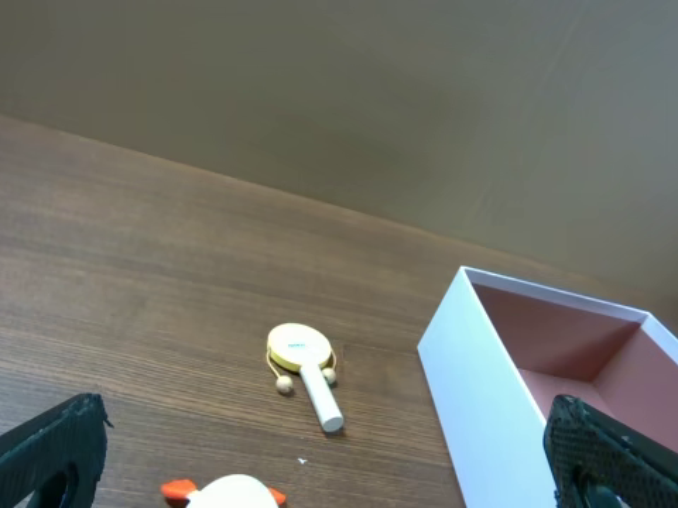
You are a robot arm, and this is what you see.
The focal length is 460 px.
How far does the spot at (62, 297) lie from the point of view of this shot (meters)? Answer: That's 0.329 m.
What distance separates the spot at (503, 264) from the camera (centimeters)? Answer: Roughly 62.5 cm.
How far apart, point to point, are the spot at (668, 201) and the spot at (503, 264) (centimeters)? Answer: 24.5 cm
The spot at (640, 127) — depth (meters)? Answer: 0.577 m.
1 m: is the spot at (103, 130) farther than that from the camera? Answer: nope
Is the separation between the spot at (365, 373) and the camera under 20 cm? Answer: nope
